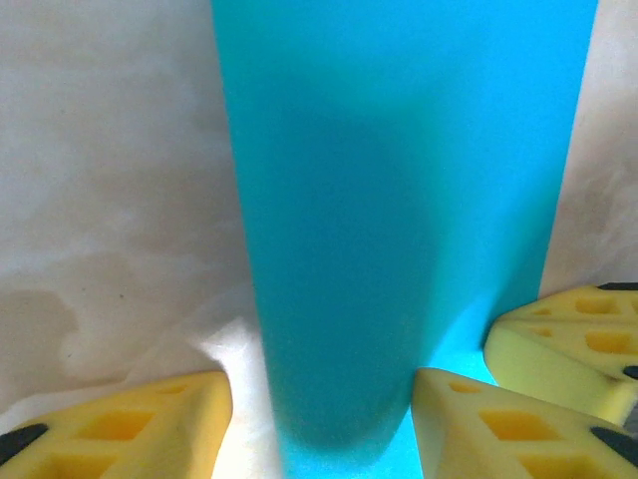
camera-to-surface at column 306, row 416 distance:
10.5 centimeters
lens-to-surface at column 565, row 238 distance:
11.5 centimeters
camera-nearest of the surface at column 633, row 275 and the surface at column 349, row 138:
The surface at column 349, row 138
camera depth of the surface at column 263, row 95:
6.8 centimeters
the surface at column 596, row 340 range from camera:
10.0 centimeters
